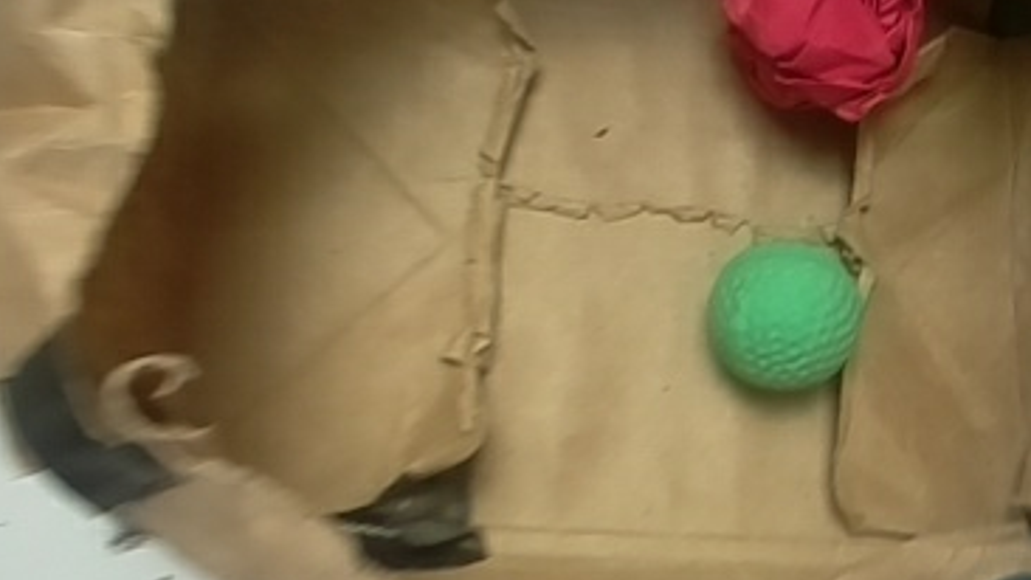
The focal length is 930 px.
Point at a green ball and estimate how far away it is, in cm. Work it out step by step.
Position in the image: (787, 305)
Edge pixels: (708, 316), (860, 316)
Size in the image = 860 - 708 = 152 px
True size ≈ 3.9 cm
Depth = focal length · true size / size in the image = 930 · 3.9 / 152 = 23.9 cm
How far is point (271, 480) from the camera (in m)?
0.25
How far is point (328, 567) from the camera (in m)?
0.13
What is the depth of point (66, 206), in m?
0.14
